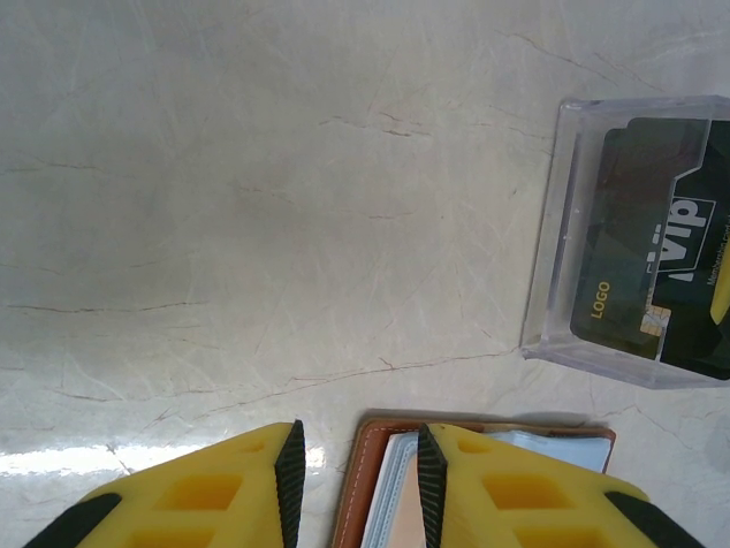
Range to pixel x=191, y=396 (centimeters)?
12.7 centimeters, roughly.
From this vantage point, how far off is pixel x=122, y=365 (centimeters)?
Estimated at 11.7 centimeters.
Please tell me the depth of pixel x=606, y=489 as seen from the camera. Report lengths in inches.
Around 2.5 inches.
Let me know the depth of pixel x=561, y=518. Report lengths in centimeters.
Roughly 5.7 centimeters from the viewpoint.
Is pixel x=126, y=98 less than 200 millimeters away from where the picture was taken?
yes
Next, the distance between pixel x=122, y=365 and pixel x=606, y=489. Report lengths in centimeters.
Close to 11.1 centimeters.
